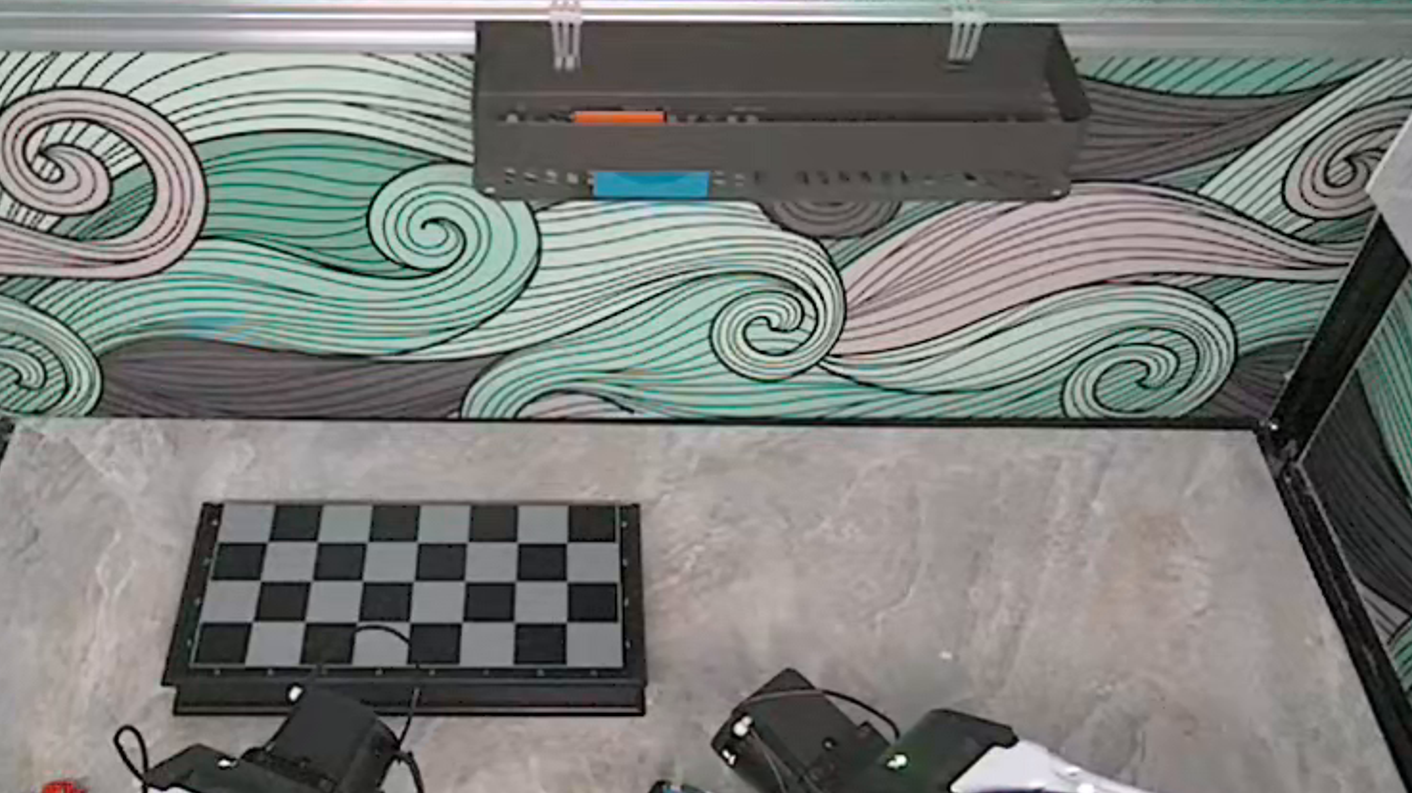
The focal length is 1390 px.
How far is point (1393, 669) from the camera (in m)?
1.128
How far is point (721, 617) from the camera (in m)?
1.106
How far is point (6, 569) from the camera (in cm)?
114.1
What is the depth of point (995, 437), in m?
1.229
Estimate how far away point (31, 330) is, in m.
1.204
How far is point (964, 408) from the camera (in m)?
1.264
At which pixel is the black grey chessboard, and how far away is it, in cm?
(489, 608), 105.7 cm
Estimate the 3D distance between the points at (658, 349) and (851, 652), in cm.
32.3
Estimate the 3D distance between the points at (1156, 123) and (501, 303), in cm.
53.2
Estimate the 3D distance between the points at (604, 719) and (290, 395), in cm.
43.6
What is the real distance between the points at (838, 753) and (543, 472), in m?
0.550
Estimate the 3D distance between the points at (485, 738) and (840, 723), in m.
0.374
